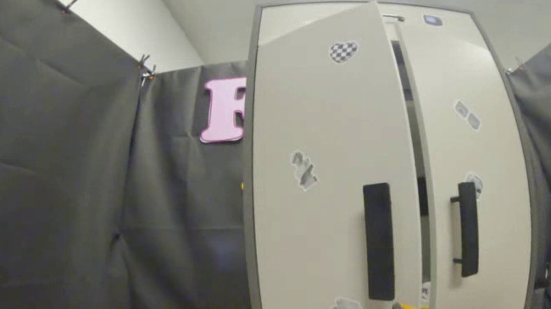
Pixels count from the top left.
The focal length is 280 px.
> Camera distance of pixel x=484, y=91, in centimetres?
About 11.4 cm.
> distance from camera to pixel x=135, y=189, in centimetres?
About 27.2 cm.
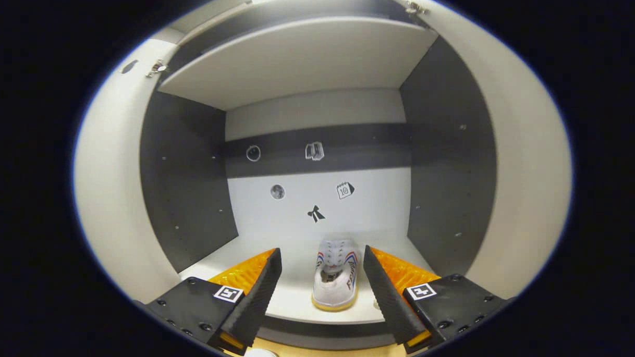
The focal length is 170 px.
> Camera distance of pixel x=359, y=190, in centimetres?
About 37.8 cm.
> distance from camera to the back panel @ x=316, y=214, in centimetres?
About 40.1 cm.
